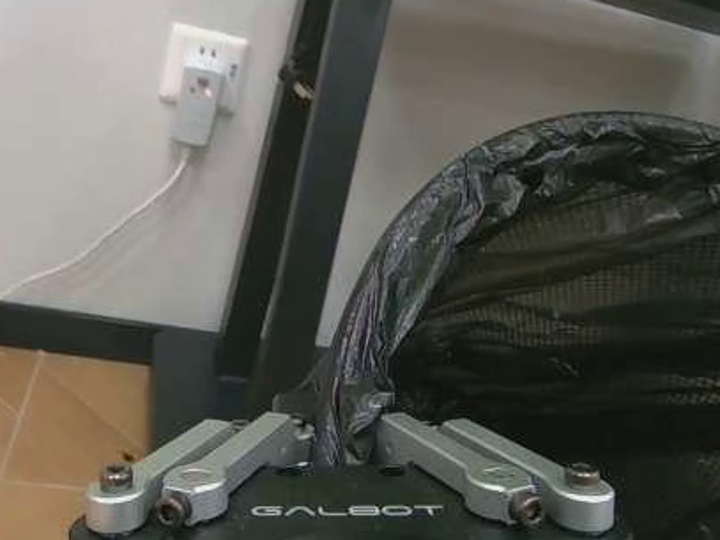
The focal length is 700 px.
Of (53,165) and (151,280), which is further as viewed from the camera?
(151,280)

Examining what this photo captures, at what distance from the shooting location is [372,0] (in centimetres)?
50.6

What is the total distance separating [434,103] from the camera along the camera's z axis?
82.7cm

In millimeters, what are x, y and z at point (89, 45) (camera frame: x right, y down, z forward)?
(-290, -241, 714)

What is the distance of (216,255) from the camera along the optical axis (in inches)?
33.58

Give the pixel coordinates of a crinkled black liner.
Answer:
[570,174]

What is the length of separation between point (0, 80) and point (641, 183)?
2.280 ft

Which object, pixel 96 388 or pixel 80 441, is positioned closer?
pixel 80 441

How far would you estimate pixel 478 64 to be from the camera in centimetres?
81.7

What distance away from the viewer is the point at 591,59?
845mm

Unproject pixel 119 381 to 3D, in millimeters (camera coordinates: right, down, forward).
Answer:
(-300, 140, 849)

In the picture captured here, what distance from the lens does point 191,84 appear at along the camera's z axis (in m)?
0.728

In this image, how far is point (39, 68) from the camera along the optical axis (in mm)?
712

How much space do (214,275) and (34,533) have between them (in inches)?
14.20

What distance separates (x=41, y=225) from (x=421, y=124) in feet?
1.532

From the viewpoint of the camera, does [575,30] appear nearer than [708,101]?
Yes

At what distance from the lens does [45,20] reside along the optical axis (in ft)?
2.274

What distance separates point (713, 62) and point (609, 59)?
0.139 m
